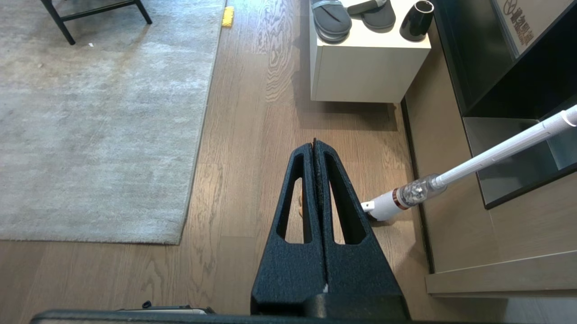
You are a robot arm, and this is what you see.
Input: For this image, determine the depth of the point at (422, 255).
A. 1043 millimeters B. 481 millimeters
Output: A. 1043 millimeters
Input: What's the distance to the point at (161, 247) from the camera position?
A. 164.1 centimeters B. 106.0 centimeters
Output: B. 106.0 centimeters
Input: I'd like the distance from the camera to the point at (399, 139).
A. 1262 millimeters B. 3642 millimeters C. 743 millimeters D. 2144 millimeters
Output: A. 1262 millimeters
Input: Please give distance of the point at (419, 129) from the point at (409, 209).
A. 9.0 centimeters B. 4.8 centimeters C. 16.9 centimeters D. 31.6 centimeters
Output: D. 31.6 centimeters
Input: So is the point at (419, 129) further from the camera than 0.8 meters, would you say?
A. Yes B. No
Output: A. Yes
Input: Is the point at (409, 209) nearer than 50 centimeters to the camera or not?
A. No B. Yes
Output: A. No
